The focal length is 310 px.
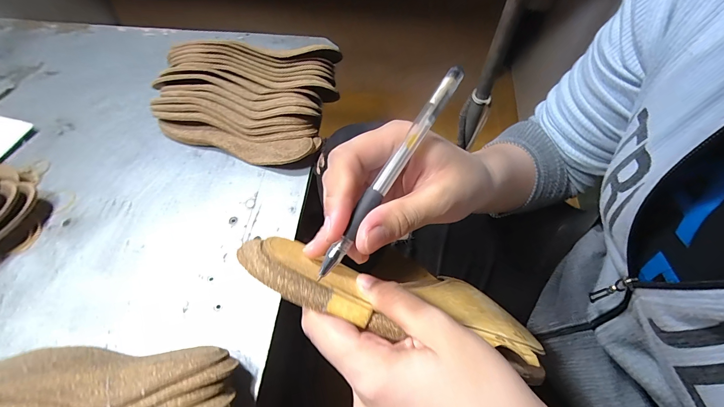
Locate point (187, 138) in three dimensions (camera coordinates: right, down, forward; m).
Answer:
(-0.249, -0.093, 0.447)

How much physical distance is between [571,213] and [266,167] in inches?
15.18

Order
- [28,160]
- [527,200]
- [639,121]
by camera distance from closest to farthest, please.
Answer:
[639,121] → [527,200] → [28,160]

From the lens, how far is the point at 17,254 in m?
0.36

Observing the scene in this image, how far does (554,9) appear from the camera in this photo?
3.214 feet

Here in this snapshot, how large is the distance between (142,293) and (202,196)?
132 millimetres

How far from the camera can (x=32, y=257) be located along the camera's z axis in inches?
14.27

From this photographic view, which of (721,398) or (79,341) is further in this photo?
(79,341)

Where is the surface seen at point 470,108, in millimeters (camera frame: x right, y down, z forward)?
(222, -194, 641)

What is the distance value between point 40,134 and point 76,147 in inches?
2.48

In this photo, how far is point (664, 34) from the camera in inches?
7.84

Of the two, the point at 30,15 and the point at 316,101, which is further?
the point at 30,15

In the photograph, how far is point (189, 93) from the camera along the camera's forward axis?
437mm

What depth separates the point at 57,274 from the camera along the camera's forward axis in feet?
1.16

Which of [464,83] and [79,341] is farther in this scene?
[464,83]

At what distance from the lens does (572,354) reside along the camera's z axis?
0.971ft

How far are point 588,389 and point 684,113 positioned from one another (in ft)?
0.80

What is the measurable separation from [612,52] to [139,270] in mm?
502

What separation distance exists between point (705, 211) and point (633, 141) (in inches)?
2.72

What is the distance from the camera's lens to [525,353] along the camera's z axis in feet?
0.64

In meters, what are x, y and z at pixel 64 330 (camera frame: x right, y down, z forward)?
(-0.304, 0.130, 0.320)

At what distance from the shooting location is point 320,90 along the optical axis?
444mm

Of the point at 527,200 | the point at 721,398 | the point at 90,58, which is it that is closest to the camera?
the point at 721,398
